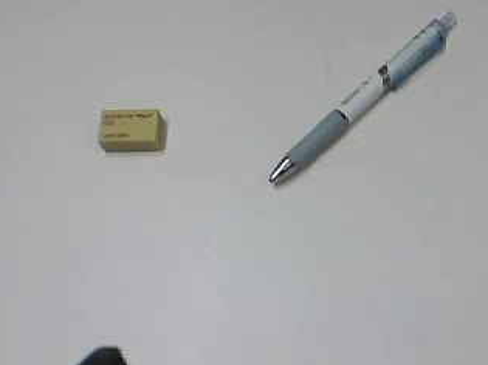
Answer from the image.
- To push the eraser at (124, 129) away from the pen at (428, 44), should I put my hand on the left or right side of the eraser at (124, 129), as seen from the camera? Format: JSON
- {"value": "right"}
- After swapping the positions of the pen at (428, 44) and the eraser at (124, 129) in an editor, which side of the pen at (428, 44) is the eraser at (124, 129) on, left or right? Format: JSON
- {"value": "right"}
